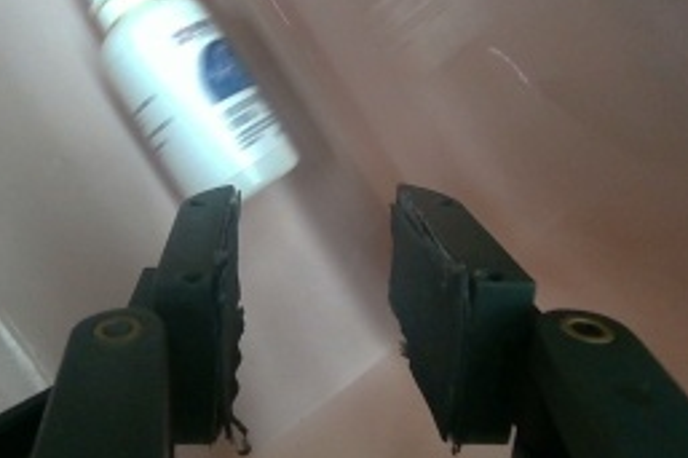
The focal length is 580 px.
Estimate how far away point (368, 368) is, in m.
0.175
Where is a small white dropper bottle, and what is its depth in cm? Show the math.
Location: (183, 81)
Edges: (111, 83), (215, 22)
Size in pixels = √((215 − 111)² + (83 − 22)²) = 121 px
Actual size ≈ 3.3 cm
Distance = focal length × actual size / size in pixels = 580 × 3.3 / 121 = 15.8 cm
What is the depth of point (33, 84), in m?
0.162
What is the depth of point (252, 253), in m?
0.170
